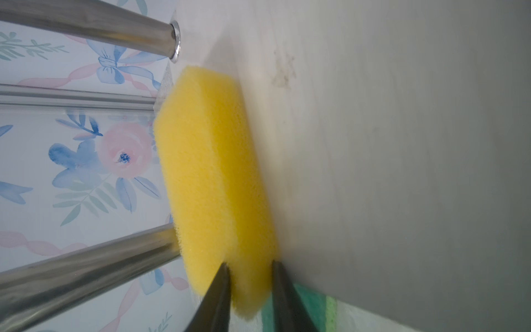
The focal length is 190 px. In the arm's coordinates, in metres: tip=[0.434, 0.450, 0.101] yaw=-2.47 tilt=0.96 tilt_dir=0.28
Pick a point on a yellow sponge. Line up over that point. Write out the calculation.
Yellow sponge: at (214, 187)
Where the gripper would land: (249, 272)
Offset right in the image ≈ -0.013 m
Offset up in the image ≈ 0.040 m
Image right, in the arm's axes = (cos(yaw), sin(yaw)) = (cos(-2.47), sin(-2.47)) = (-0.783, -0.622)
Image up, in the arm's axes = (-sin(yaw), cos(yaw)) = (0.622, -0.783)
Move = offset right × image right + offset up × image up = -0.013 × (-0.783, -0.622) + 0.040 × (0.622, -0.783) = (0.035, -0.023) m
Goal = tip + move = (0.434, 0.450) + (0.035, -0.023) = (0.469, 0.427) m
Distance to move = √(0.035² + (-0.023)²) = 0.042 m
Already lined up (within 0.02 m)? 0.042 ≥ 0.02, so no
